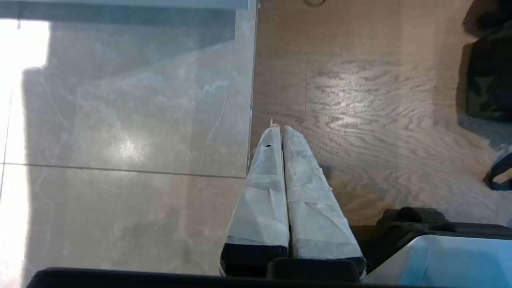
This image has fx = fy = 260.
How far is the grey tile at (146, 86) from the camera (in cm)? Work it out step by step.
Actual size ≈ 59.0 cm
Endpoints: (22, 79), (250, 93)
Size in pixels = √((250 − 22)² + (93 − 79)²) = 228 px
Depth = focal length × actual size ÷ size in pixels = 260 × 59.0 ÷ 228 = 67.3 cm
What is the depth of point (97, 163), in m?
0.631
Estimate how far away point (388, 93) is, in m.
0.625
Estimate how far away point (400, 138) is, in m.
0.620
